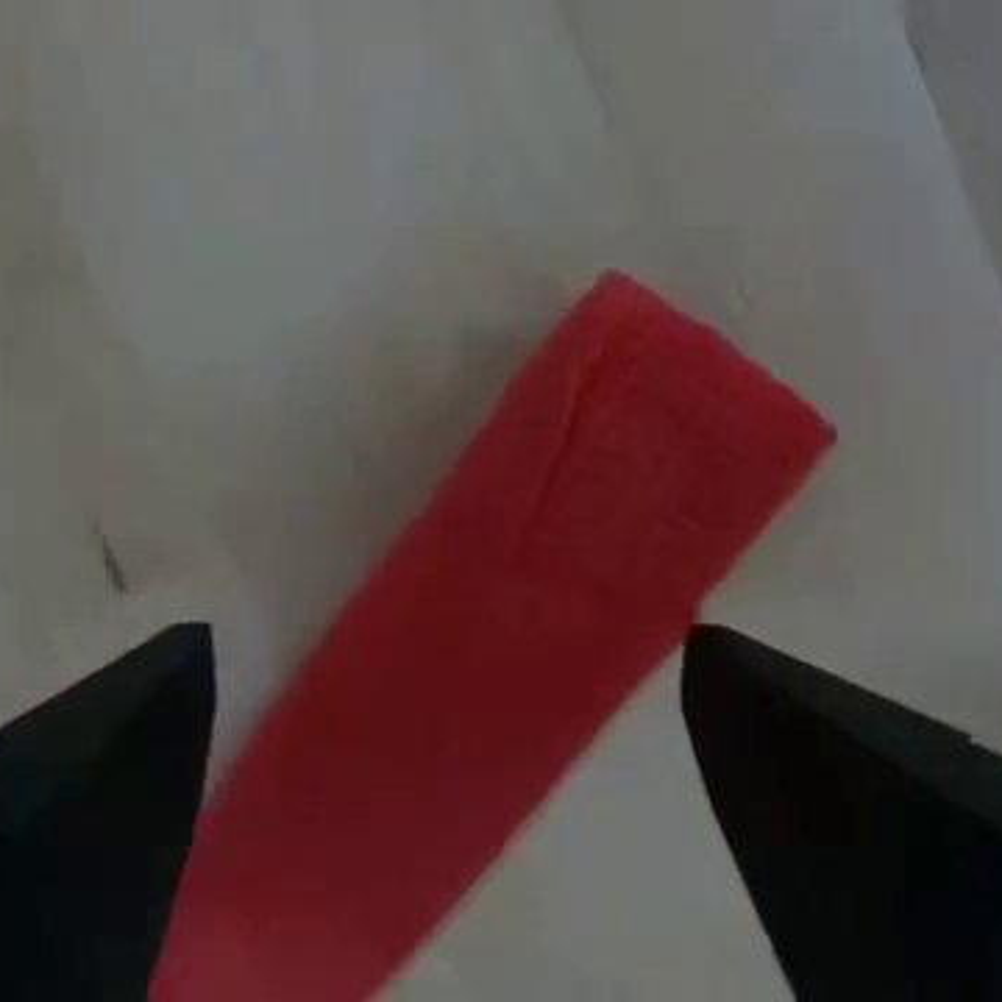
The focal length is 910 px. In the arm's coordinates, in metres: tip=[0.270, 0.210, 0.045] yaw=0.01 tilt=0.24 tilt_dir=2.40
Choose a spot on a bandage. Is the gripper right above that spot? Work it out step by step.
Bandage: at (510, 655)
Going straight down, the gripper lands at: (473, 625)
Offset right in the picture ≈ 0.005 m
Offset up in the picture ≈ -0.004 m
Picture right, in the arm's axes = (cos(yaw), sin(yaw)) = (cos(0.01), sin(0.01)) = (1.000, 0.010)
Picture up, in the arm's axes = (-sin(yaw), cos(yaw)) = (-0.010, 1.000)
Move = offset right * picture right + offset up * picture up = 0.005 * (1.000, 0.010) + (-0.004) * (-0.010, 1.000) = (0.005, -0.004) m
Target = tip + move = (0.270, 0.210) + (0.005, -0.004) = (0.275, 0.206) m
Length of the move = sqrt(0.005^2 + (-0.004)^2) = 0.006 m
Lined up (within 0.02 m)? 0.006 < 0.02, so yes
